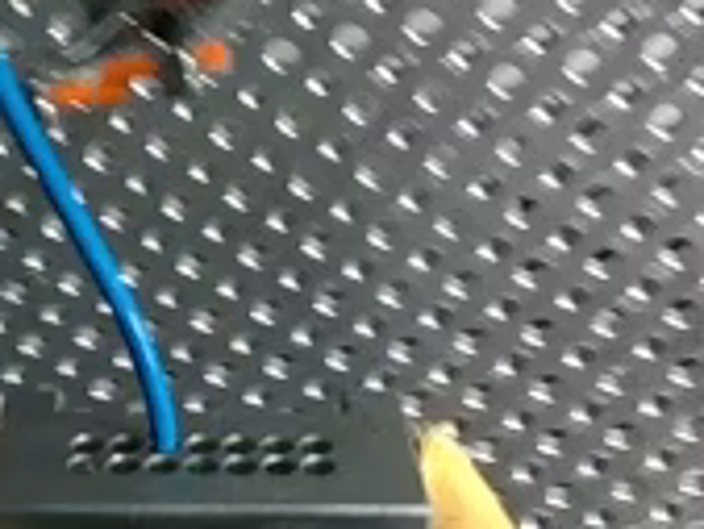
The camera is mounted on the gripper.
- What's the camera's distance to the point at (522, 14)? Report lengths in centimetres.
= 35
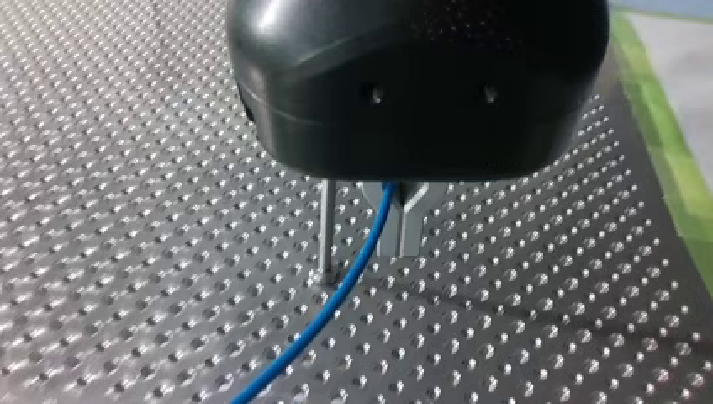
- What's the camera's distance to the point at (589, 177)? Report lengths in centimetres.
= 42
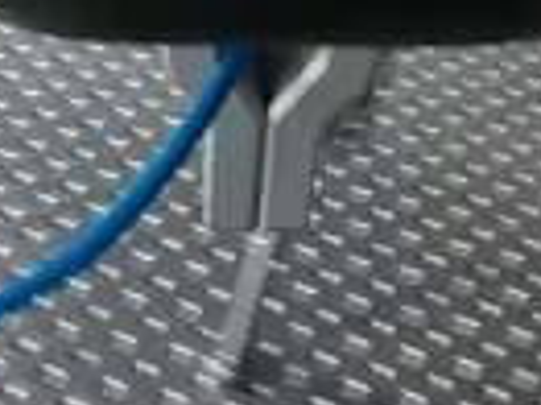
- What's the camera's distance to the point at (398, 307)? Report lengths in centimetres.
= 46
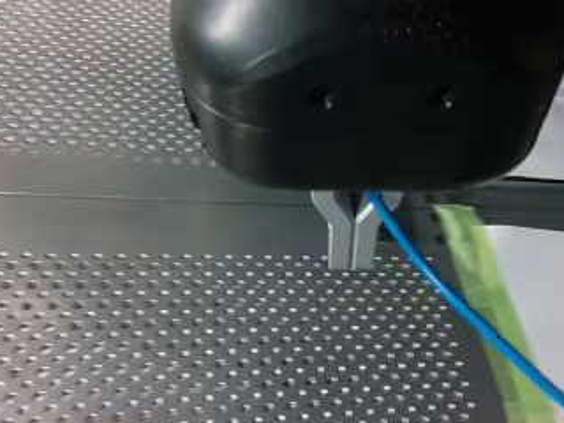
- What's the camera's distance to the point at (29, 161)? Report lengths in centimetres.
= 56
